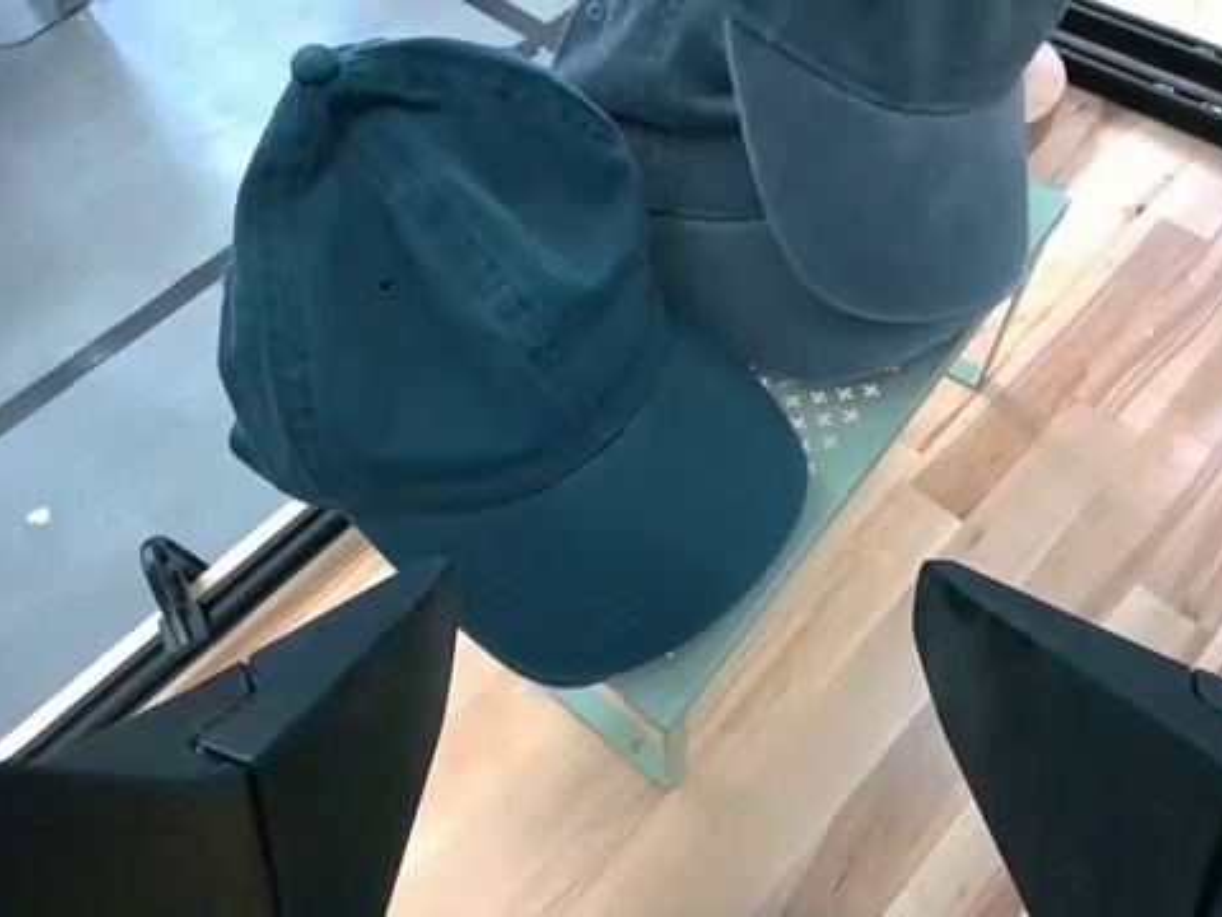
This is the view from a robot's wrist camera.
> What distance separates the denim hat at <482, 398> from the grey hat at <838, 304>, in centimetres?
Estimated: 15.7 cm.
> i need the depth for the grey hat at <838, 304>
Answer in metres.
It's about 0.336 m away.
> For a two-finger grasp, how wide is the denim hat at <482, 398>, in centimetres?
Maybe 21.7 cm.
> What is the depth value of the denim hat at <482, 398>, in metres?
The denim hat at <482, 398> sits about 0.269 m away.
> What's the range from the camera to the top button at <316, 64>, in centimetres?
I'd estimate 25.6 cm.
